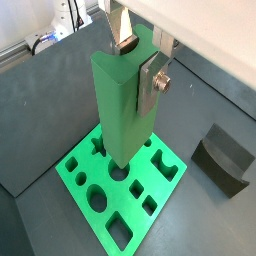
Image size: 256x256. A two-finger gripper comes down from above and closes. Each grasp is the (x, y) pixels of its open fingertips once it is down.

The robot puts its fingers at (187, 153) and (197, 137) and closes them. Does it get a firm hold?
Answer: No

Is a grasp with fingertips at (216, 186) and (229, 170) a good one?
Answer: Yes

